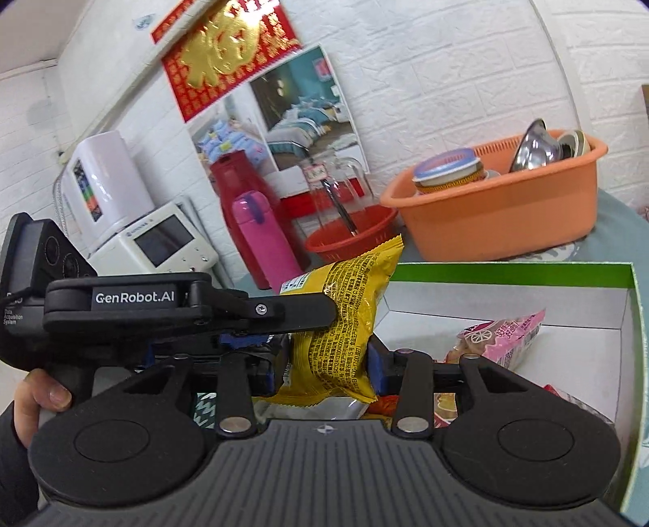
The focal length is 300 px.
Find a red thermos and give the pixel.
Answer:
[239, 191]

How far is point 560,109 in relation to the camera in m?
0.38

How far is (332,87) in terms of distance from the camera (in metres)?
0.50

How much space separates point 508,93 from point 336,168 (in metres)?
0.36

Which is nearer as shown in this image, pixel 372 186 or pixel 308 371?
pixel 308 371

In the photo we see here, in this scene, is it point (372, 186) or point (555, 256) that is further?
point (372, 186)

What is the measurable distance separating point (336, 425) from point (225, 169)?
568 mm

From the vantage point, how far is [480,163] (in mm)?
366

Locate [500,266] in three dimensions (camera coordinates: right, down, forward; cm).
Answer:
(14.7, 0.2, 22.7)

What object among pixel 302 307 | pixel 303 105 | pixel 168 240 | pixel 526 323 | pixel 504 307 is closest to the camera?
pixel 302 307

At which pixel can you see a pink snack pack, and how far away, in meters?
(503, 337), 0.178 meters

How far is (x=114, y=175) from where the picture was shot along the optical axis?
2.032ft

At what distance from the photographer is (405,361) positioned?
9.3 cm

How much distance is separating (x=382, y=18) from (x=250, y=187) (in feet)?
1.38

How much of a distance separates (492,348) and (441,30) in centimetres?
53.4

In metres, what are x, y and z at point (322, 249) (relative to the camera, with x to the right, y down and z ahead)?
(-0.009, -0.023, 0.495)

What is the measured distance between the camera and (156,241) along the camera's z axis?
0.67 m

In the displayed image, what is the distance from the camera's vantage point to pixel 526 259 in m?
0.32

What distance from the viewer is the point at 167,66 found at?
1.894 feet
